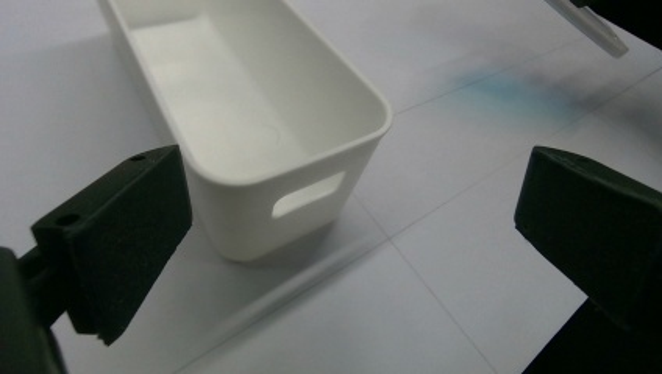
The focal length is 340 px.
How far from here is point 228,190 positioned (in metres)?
0.125

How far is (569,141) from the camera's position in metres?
0.333

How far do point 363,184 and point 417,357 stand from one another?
4.73 inches

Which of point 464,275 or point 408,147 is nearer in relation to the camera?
point 464,275

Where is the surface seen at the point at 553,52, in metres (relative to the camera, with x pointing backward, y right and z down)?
(-0.434, 0.287, -0.175)

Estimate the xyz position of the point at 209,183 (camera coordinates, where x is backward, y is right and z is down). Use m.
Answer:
(-0.124, -0.044, -0.002)

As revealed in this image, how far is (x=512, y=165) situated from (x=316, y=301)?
0.214m

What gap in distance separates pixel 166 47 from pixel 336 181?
22.9cm

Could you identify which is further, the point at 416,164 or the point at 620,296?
the point at 416,164

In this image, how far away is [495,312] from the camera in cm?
21.6

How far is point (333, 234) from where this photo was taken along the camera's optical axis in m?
0.226

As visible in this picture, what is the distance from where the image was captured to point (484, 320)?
8.33 inches

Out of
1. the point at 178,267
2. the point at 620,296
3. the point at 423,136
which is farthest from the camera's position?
the point at 423,136

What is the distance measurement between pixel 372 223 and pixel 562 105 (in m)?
0.284

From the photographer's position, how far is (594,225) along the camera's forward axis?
2.68 inches

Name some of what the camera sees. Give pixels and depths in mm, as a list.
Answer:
- case (594, 27): 288 mm
- empty bin (250, 217): 150 mm

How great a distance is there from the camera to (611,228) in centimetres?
6.5

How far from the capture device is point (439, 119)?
1.033 feet
